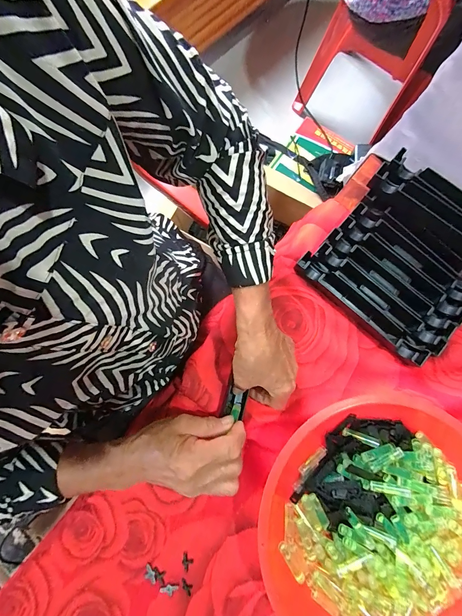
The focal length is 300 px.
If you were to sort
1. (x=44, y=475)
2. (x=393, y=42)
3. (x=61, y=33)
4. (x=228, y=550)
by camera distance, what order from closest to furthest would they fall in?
(x=61, y=33) < (x=44, y=475) < (x=228, y=550) < (x=393, y=42)

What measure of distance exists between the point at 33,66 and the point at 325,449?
1.377ft

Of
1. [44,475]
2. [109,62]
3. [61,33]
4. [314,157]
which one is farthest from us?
[314,157]

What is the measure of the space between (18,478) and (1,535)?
1.827 feet

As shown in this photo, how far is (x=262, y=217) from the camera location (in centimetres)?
28.0

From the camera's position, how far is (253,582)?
14.21 inches

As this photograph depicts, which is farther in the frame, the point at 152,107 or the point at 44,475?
the point at 44,475

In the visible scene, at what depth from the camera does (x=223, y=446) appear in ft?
0.96

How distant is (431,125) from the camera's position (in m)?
0.42

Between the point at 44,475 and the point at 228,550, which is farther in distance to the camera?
the point at 228,550

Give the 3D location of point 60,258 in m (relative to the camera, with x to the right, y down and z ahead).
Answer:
(-0.108, -0.034, 0.191)

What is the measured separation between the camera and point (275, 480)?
30.8 cm

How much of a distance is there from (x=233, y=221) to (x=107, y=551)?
41.0 cm

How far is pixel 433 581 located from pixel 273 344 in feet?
0.93

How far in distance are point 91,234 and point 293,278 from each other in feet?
0.87

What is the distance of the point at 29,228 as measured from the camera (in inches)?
6.74

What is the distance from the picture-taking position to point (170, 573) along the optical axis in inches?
14.62

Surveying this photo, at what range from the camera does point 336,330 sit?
0.39 m

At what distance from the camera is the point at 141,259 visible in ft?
0.80

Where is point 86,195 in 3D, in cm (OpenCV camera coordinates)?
(-9.5, -7.6, 19.3)

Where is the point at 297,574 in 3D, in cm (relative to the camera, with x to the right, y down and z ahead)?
(6.9, 26.8, 32.3)

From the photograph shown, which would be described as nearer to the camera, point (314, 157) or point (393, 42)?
point (393, 42)

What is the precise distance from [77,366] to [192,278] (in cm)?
21.6
